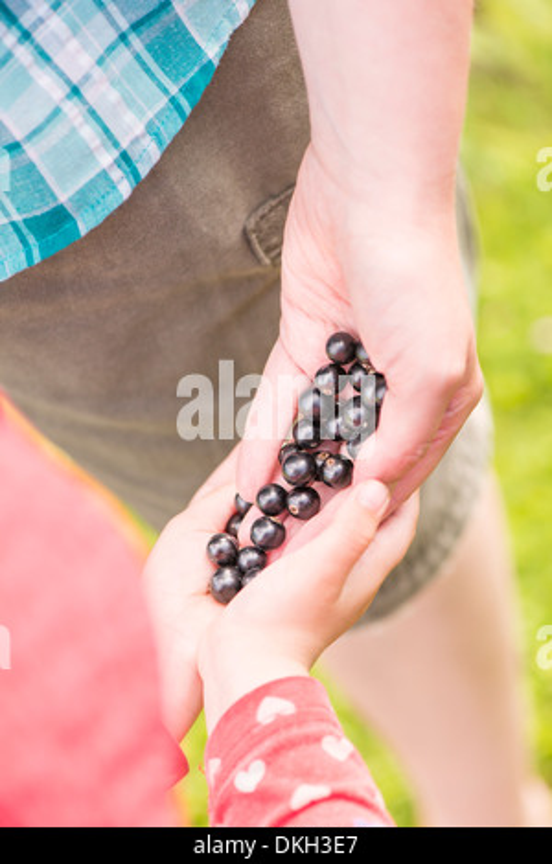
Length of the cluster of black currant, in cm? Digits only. 9.8
